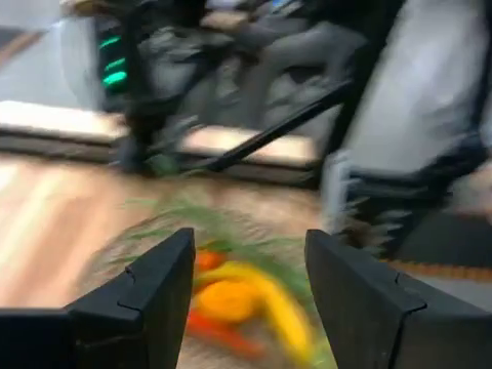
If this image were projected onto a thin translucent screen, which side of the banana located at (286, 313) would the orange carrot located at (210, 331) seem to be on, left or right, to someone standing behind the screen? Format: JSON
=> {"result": "right"}
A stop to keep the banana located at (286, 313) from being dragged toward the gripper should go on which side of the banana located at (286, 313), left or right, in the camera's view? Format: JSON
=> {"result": "left"}
